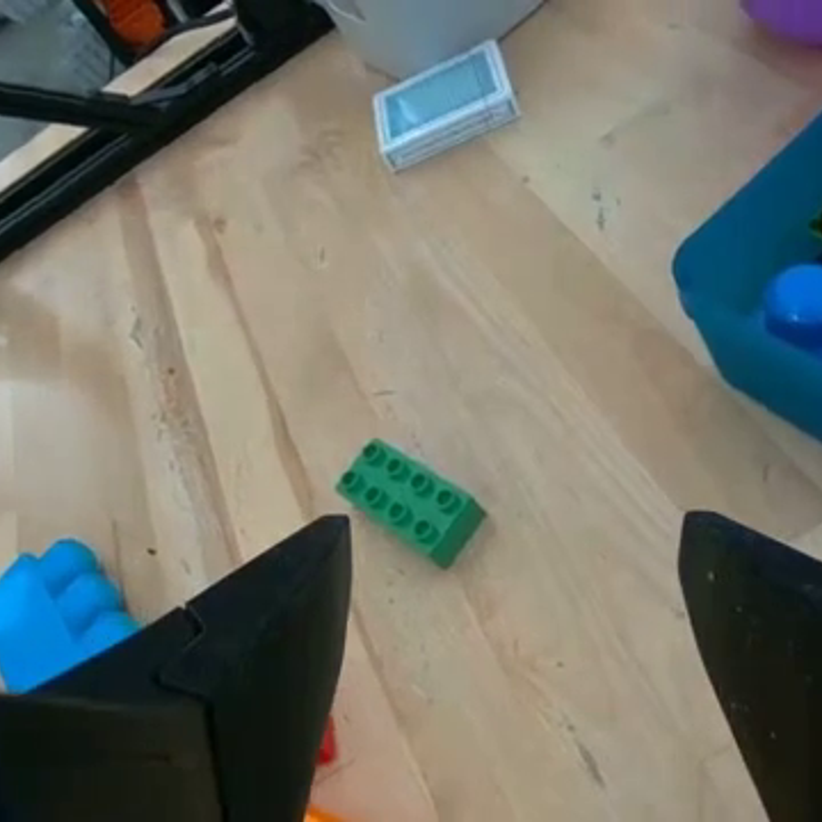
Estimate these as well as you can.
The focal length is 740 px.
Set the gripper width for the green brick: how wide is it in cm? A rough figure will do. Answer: About 3 centimeters
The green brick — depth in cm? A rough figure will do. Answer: About 32 centimeters
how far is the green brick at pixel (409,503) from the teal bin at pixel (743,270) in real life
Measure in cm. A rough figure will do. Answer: About 17 centimeters
